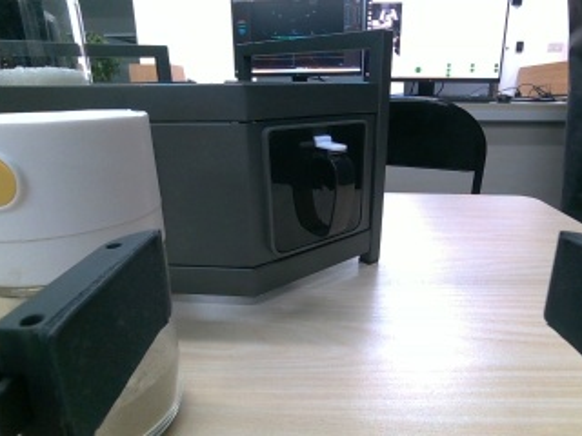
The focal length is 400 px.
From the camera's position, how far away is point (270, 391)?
191mm

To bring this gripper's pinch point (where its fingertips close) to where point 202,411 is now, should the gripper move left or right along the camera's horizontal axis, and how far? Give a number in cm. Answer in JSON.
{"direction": "left", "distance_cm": 5.6}

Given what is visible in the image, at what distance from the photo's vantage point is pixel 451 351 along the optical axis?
0.21m

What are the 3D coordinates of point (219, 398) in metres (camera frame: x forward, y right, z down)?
(0.188, -0.033, 0.085)

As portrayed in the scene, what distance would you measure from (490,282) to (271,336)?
180mm

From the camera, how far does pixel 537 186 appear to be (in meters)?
1.56

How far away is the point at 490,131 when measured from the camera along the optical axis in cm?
155.7

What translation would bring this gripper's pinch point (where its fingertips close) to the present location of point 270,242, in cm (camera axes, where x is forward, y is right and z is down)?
(10.8, -2.8, 0.7)

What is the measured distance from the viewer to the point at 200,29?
149.56 inches

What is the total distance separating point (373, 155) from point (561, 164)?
165.3 cm

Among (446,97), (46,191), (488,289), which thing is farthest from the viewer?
(446,97)

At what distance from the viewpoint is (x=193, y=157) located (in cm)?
21.0

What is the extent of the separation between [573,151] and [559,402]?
1.36 meters

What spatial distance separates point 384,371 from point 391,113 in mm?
899

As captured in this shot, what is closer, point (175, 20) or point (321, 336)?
point (321, 336)

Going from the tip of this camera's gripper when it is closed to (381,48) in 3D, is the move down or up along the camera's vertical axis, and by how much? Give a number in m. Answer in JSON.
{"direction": "up", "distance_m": 0.107}

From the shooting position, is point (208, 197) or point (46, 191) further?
point (208, 197)

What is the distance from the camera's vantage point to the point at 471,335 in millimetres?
229

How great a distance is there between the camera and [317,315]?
25.8 centimetres

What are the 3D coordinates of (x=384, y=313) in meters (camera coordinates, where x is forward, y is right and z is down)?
(0.257, 0.062, 0.063)

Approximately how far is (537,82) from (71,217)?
220.0cm

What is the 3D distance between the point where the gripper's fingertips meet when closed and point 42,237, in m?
0.09

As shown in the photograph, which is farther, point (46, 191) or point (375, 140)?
point (375, 140)

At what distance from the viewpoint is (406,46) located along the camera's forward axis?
1.75 metres

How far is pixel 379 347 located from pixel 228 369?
0.08 meters

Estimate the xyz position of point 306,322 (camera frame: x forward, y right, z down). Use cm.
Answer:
(25.1, 1.0, 6.6)

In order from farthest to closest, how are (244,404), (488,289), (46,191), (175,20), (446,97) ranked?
1. (175,20)
2. (446,97)
3. (488,289)
4. (244,404)
5. (46,191)
